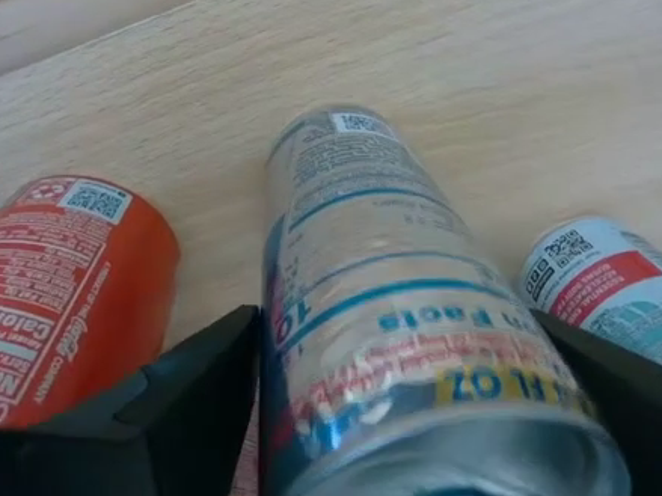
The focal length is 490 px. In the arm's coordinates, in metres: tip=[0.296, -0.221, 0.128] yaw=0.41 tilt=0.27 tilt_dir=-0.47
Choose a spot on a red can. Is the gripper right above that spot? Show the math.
Red can: at (9, 321)
Spot straight below the gripper: (333, 176)
Error right in the picture ≈ -0.080 m
Error up in the picture ≈ 0.006 m (measured in the arm's xy plane; from this camera angle, the point appears below the landing spot)
Picture right, in the arm's axes = (cos(yaw), sin(yaw)) = (cos(0.41), sin(0.41)) = (0.917, 0.399)
Picture up, in the arm's axes = (-sin(yaw), cos(yaw)) = (-0.399, 0.917)
Move = error right × picture right + error up × picture up = -0.080 × (0.917, 0.399) + 0.006 × (-0.399, 0.917) = (-0.076, -0.026) m
Goal = tip + move = (0.296, -0.221) + (-0.076, -0.026) = (0.220, -0.247) m
Distance to move = √((-0.076)² + (-0.026)²) = 0.080 m
Lined up (within 0.02 m)? 0.080 ≥ 0.02, so no
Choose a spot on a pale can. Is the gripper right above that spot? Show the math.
Pale can: at (409, 329)
Spot straight below the gripper: (333, 176)
Error right in the picture ≈ -0.006 m (measured in the arm's xy plane; from this camera angle, the point appears right of the landing spot)
Error up in the picture ≈ 0.029 m (measured in the arm's xy plane; from this camera angle, the point appears below the landing spot)
Picture right, in the arm's axes = (cos(yaw), sin(yaw)) = (cos(0.41), sin(0.41)) = (0.917, 0.399)
Picture up, in the arm's axes = (-sin(yaw), cos(yaw)) = (-0.399, 0.917)
Move = error right × picture right + error up × picture up = -0.006 × (0.917, 0.399) + 0.029 × (-0.399, 0.917) = (-0.017, 0.024) m
Goal = tip + move = (0.296, -0.221) + (-0.017, 0.024) = (0.279, -0.197) m
Distance to move = √((-0.017)² + 0.024²) = 0.029 m
Lined up (within 0.02 m)? 0.029 ≥ 0.02, so no
